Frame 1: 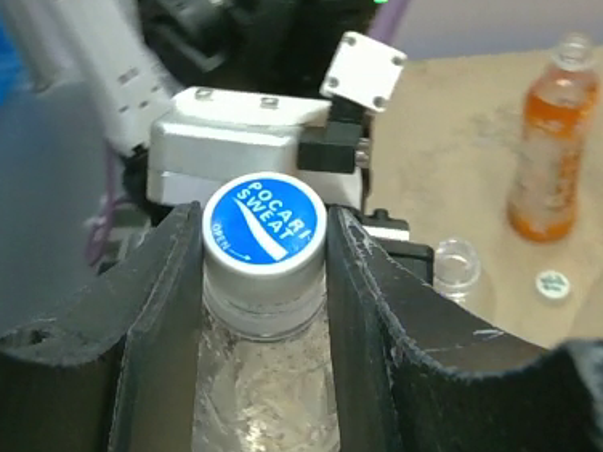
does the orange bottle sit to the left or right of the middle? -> Right.
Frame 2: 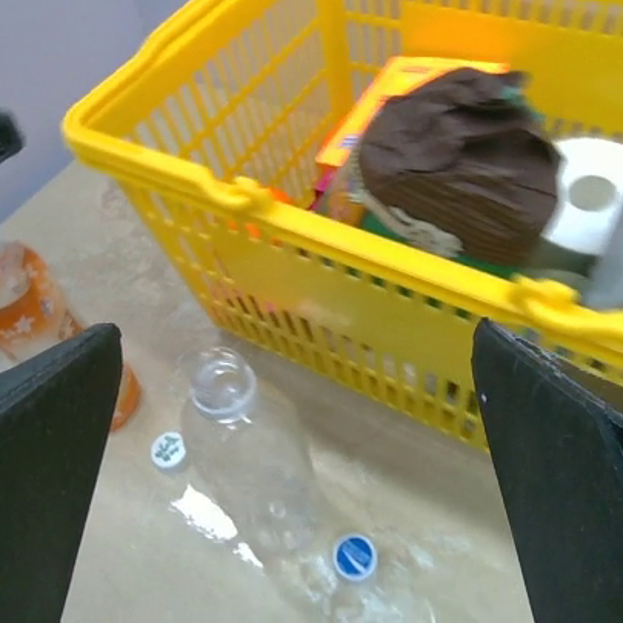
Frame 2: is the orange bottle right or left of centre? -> Left.
